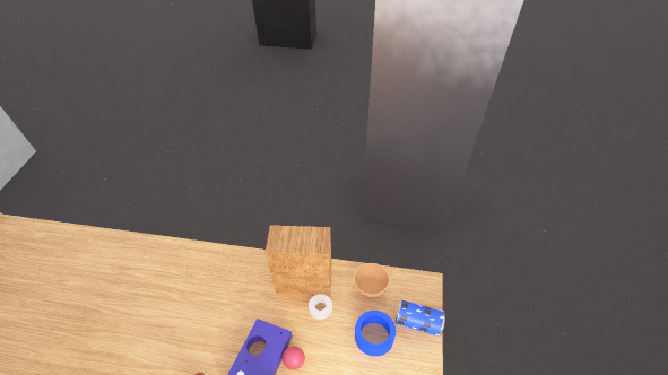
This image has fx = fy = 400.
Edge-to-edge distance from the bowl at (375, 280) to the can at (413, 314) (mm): 48
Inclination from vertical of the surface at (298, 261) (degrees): 0
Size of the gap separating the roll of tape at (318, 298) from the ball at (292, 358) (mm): 99
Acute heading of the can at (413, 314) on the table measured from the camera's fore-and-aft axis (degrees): 72
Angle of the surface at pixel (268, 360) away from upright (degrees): 89
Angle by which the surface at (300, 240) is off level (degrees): 0
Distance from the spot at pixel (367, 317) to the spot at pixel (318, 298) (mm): 153
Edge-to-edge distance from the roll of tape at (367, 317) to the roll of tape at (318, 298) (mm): 81
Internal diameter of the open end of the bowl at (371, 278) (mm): 95
